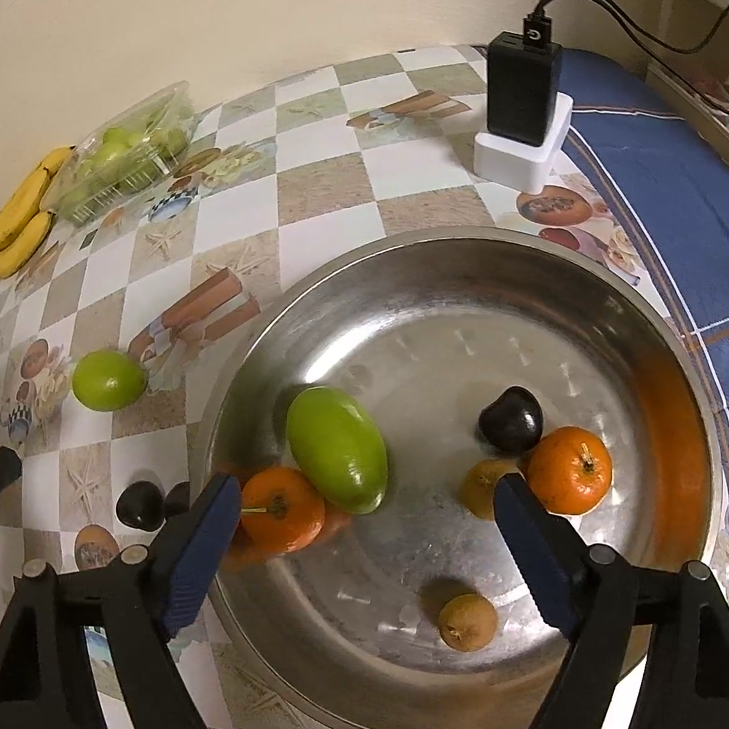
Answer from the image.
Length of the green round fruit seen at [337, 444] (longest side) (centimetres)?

5.5 cm

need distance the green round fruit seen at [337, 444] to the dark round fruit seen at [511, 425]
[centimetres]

7.0 cm

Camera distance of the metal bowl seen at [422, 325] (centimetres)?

18.5 cm

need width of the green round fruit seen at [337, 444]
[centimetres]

3.5 cm

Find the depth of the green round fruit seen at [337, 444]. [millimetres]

142 mm

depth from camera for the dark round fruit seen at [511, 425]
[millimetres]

143 mm

